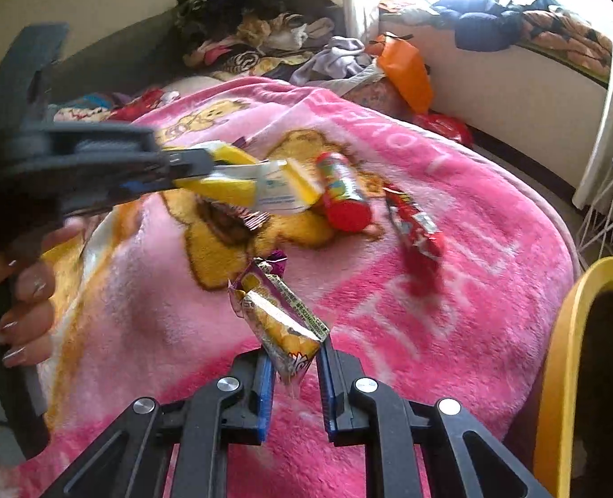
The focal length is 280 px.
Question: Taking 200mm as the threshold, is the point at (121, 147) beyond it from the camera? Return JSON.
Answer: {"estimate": false}

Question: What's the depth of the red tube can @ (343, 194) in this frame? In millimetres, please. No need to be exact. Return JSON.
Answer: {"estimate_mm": 191}

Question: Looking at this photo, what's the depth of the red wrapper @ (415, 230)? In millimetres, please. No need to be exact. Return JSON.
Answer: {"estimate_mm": 176}

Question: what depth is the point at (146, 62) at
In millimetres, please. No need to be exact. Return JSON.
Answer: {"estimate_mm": 1353}

